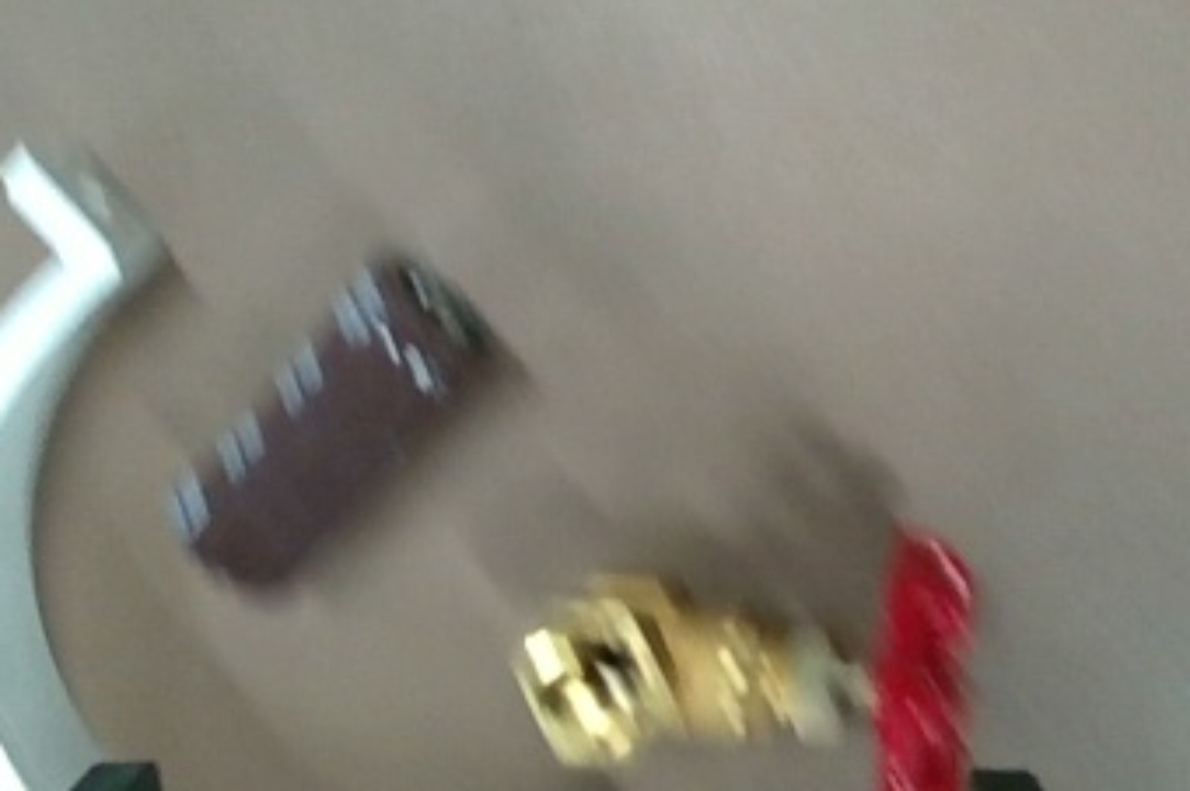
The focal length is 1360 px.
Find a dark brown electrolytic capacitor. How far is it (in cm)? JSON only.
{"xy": [376, 383], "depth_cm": 23.9}
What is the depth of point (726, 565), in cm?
25.8
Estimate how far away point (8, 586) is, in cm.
26.5
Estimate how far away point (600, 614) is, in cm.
23.1
